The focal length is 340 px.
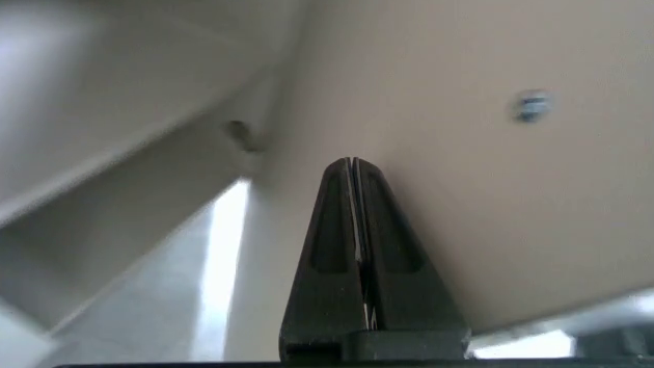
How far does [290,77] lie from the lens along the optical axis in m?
0.399

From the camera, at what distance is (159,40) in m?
0.362

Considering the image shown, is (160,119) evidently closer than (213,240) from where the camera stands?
Yes

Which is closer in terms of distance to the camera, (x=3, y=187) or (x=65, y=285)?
(x=3, y=187)

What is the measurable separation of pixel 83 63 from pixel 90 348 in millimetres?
436

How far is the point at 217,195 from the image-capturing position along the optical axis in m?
0.590

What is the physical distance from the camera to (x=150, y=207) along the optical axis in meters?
0.532

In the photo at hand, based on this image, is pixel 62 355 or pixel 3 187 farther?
pixel 62 355

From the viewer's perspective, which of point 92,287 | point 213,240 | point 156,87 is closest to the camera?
point 156,87

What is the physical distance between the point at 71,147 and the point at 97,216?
10.81 inches

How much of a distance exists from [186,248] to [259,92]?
0.350 metres

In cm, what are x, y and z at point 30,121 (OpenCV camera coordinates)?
(-23.0, -4.9, 26.1)

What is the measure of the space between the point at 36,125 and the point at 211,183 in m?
0.339

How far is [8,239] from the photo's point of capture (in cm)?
43.1

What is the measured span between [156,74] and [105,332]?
432 mm

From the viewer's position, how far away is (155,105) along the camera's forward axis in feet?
1.036

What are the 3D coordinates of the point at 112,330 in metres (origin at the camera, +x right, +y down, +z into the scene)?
(-0.341, 0.232, 0.533)

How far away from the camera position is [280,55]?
1.351ft

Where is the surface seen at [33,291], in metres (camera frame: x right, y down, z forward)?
(-0.366, 0.134, 0.418)

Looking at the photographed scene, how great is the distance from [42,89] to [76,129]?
0.046 metres

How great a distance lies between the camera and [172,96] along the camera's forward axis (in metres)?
0.328

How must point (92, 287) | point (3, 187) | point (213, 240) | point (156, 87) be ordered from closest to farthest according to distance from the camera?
point (3, 187) → point (156, 87) → point (92, 287) → point (213, 240)

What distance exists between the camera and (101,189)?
51.3cm
